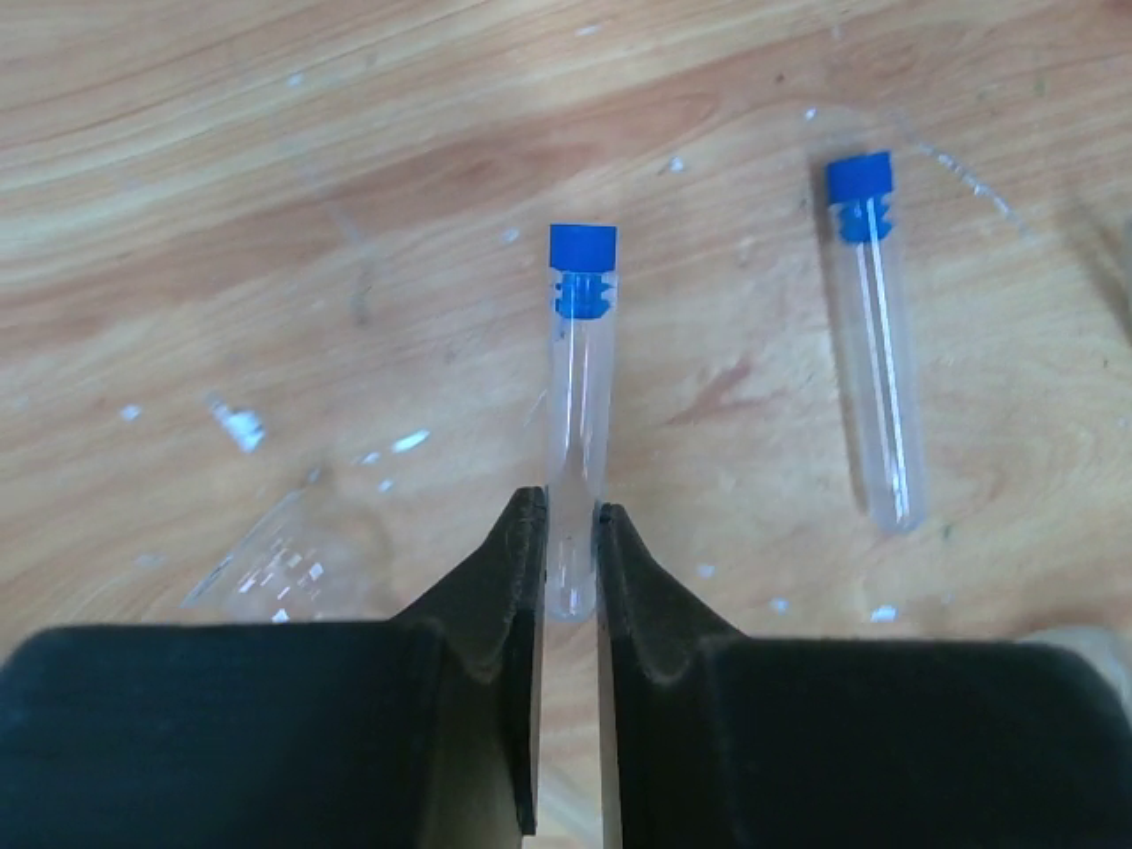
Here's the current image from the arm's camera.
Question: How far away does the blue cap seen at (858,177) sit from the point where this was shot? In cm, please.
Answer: ~13.9 centimetres

